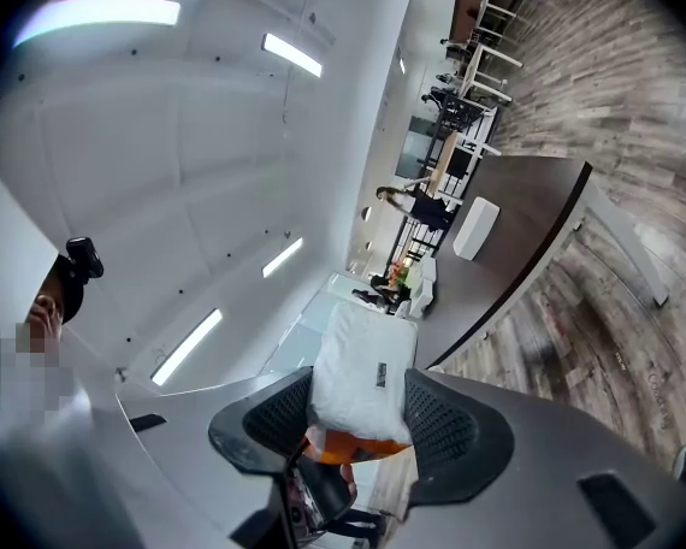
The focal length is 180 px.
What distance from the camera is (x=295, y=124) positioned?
10.034ft

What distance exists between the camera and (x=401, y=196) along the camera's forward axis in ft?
8.872

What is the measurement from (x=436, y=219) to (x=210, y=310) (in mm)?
4156

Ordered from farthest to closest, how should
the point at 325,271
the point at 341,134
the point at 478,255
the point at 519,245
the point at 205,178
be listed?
the point at 325,271 > the point at 341,134 > the point at 205,178 > the point at 478,255 > the point at 519,245

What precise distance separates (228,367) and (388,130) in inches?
320.24

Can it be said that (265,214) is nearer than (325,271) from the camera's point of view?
Yes

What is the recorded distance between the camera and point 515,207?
37.0 centimetres

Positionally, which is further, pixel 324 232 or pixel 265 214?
pixel 324 232

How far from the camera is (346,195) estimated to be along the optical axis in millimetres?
4015

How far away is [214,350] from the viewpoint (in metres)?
3.009

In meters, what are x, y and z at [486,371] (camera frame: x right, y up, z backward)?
(1.105, -0.753, -1.049)

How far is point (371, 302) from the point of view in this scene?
13.941ft

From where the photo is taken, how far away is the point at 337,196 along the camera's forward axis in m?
4.097

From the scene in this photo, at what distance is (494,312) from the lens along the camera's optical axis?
1.228 feet

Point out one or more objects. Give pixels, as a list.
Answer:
- packet [360,379]

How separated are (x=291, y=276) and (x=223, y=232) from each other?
2181 mm

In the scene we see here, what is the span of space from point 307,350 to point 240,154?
366.8 centimetres

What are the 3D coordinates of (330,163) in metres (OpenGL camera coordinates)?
(-0.315, 2.502, -3.737)
